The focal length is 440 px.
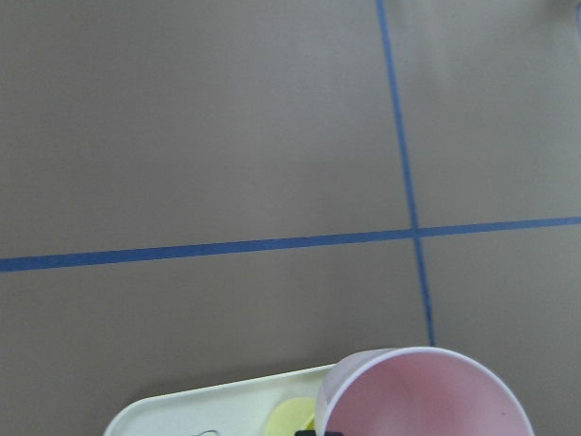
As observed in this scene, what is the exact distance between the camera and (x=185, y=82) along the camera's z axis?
422 mm

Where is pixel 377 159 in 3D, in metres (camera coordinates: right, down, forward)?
(0.099, -0.067, 0.502)

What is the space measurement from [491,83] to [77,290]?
0.574 m

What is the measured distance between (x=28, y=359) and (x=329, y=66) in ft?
1.329

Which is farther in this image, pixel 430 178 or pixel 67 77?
pixel 430 178

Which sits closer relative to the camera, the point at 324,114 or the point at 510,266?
the point at 324,114

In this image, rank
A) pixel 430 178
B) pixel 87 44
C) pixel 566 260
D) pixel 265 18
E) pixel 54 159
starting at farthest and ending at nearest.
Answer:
1. pixel 566 260
2. pixel 430 178
3. pixel 265 18
4. pixel 87 44
5. pixel 54 159

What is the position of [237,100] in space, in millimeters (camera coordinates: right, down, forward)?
(-53, -118, 442)

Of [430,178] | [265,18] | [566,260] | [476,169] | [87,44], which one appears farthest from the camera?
[566,260]

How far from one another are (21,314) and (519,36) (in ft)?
2.383

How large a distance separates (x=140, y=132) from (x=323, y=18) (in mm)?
258

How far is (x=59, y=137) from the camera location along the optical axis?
365 mm

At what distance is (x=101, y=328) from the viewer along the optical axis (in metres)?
0.350

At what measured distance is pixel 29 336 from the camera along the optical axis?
1.079ft

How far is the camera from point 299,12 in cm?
49.7

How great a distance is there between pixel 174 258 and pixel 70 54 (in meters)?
0.199

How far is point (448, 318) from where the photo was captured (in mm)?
500

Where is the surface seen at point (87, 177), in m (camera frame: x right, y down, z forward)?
(-0.169, -0.034, 0.368)

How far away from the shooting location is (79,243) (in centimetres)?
35.6

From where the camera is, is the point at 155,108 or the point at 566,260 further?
the point at 566,260

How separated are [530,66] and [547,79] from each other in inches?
1.48

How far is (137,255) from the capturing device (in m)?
0.373

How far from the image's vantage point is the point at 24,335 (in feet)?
1.074
